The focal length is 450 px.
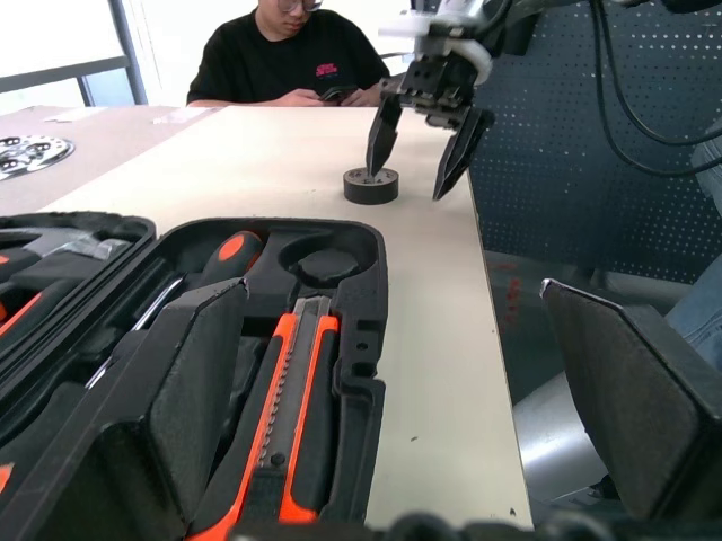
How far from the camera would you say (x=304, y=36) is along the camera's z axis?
1073 millimetres

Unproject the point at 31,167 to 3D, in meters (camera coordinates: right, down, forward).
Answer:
(-0.368, -0.117, 0.493)

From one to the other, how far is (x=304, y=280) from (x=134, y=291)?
8.9 centimetres

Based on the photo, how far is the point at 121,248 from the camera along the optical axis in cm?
26.9

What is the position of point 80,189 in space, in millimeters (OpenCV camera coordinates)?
(-274, -81, 433)

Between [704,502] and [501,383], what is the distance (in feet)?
0.469

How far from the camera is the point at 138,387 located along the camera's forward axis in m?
0.062

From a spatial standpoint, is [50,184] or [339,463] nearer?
[339,463]

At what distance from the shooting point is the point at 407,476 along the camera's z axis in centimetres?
16.2

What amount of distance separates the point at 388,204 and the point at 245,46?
0.918 metres

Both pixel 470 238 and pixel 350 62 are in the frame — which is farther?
pixel 350 62

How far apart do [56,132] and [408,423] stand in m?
0.703

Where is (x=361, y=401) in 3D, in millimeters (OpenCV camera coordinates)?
(0, 48, 165)

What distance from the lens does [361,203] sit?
0.385m

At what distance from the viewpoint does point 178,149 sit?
0.546 meters

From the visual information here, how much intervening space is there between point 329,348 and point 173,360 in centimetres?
13.2

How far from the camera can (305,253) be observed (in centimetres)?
27.8

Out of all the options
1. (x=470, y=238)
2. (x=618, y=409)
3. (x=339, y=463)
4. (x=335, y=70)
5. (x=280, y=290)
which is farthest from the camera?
(x=335, y=70)

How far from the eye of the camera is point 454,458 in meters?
0.168

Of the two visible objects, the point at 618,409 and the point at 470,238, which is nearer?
the point at 618,409

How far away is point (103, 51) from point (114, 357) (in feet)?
4.494

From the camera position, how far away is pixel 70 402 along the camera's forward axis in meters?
0.169

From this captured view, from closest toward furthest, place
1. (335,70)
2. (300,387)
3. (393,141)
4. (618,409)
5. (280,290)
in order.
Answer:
(618,409) → (300,387) → (280,290) → (393,141) → (335,70)
